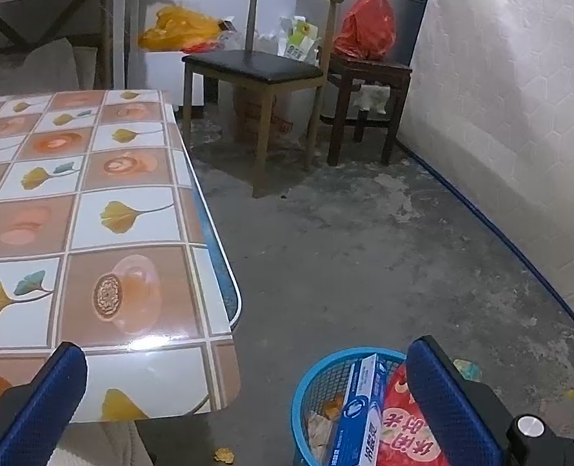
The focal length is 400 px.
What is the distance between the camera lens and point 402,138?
189.9 centimetres

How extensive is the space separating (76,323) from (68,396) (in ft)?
0.510

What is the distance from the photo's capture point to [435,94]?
1.651m

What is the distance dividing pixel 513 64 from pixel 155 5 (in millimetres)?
1910

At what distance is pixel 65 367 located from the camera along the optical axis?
0.091 m

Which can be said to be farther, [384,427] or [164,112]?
[164,112]

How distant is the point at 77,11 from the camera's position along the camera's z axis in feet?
5.037

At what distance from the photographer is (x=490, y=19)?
1292 millimetres

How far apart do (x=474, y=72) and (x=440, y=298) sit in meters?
0.984

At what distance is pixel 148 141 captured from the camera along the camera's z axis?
18.30 inches

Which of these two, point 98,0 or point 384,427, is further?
point 98,0

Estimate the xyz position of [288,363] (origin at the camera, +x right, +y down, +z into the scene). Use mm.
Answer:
(7, 270, 795)

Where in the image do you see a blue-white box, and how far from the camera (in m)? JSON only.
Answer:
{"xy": [355, 419], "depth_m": 0.456}

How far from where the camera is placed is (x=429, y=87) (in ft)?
5.532

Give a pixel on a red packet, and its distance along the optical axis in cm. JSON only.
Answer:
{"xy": [409, 448], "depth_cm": 42.0}

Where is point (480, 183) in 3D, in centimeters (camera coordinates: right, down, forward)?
(77.1, -19.4, 142.7)

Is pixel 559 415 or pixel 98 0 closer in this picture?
pixel 559 415

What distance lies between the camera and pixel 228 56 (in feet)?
4.402

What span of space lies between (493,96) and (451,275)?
75.5cm
